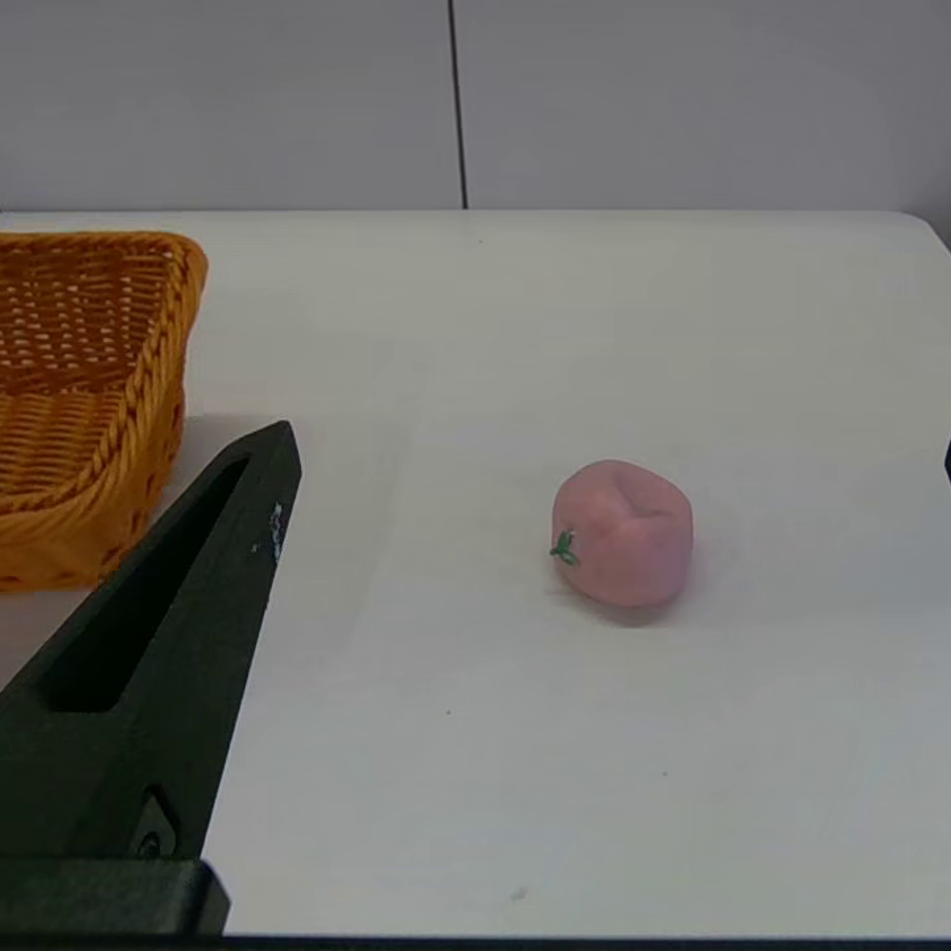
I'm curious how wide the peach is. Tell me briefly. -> Close to 0.054 metres.
